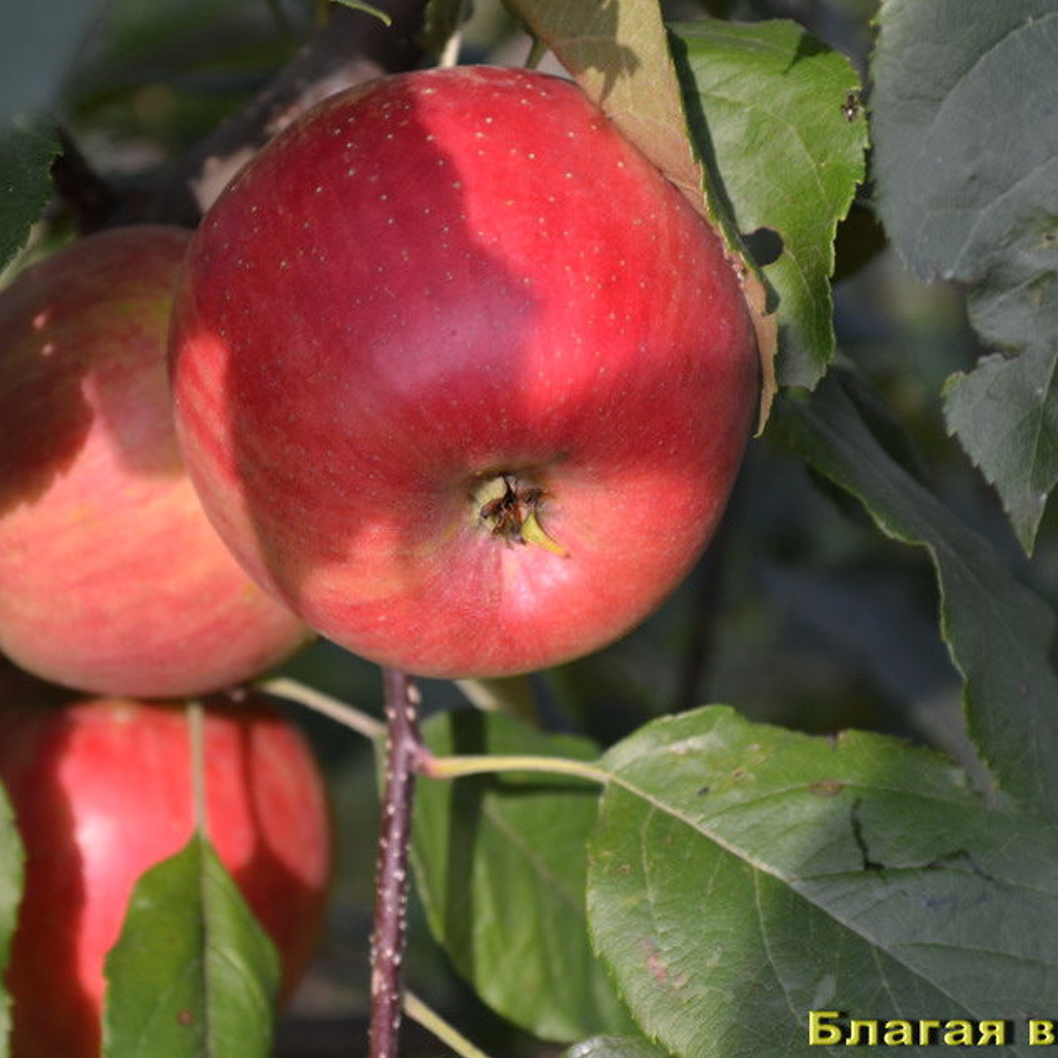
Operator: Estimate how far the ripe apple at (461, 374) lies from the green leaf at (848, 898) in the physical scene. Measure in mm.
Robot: 90 millimeters
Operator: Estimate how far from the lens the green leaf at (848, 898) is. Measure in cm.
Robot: 30.8 centimeters
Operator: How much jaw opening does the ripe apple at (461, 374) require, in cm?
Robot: 7.5 centimeters
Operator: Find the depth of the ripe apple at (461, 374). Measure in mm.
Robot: 277 millimeters
